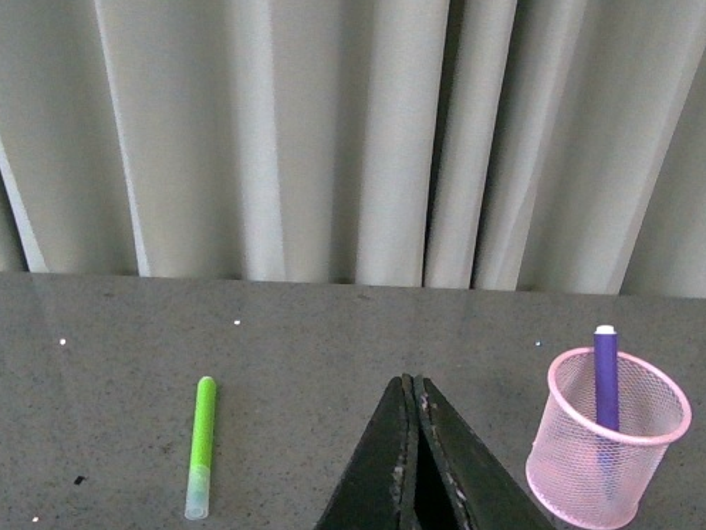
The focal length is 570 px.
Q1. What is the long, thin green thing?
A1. It looks like a green marker or pen.

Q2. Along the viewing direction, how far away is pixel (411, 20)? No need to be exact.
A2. 505 mm.

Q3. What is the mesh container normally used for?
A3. It is normally used for holding pens and other stationery.

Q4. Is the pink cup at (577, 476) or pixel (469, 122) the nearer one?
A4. The pink cup at (577, 476).

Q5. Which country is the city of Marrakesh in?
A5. Marrakesh is in Morocco.

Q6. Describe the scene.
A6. A dark gripper reaches over a speckled grey surface with a pale curtain behind it. A green marker lies on the left, and a pink mesh cup on the right holds a purple marker.

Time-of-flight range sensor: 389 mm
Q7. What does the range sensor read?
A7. The range sensor reads 389 mm.

